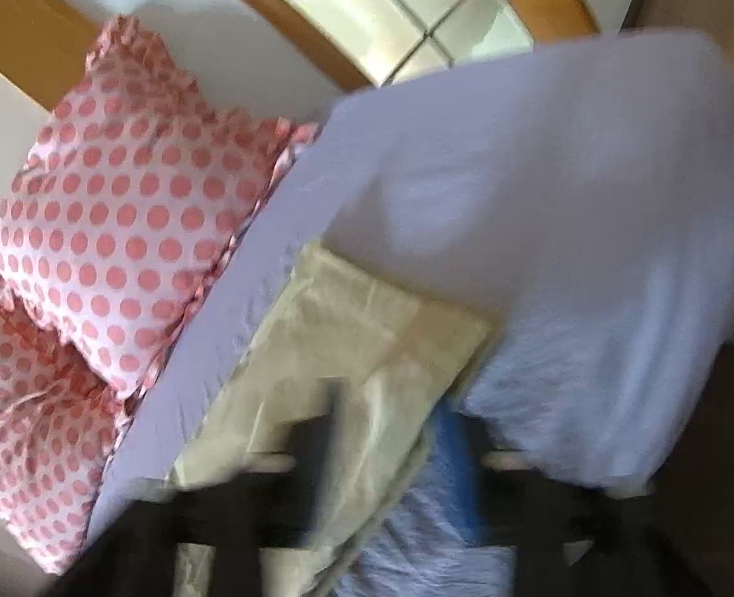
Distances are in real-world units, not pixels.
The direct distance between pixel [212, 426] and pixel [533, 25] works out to 164.5 cm.
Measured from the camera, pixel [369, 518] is 13.2 cm away.
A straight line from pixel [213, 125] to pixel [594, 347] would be 52.1 cm long.
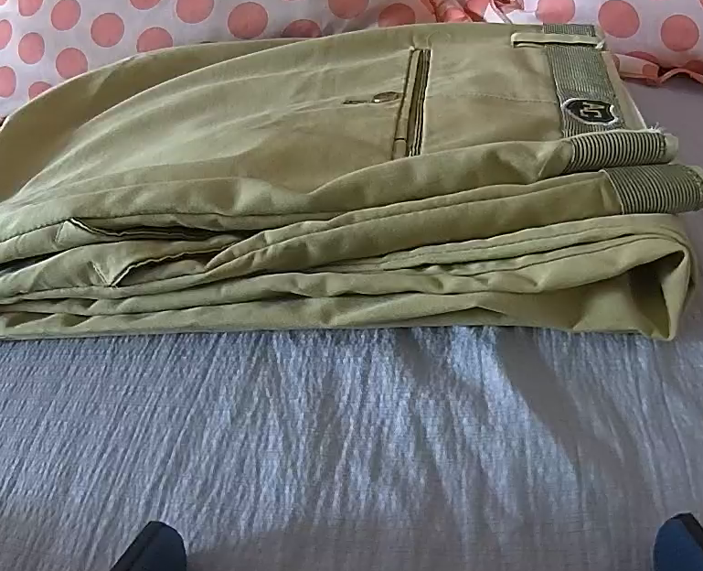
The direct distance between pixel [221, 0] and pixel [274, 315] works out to 31.2 cm.
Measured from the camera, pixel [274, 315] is 16.4 cm away.
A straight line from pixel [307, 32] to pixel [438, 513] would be 36.1 cm long.
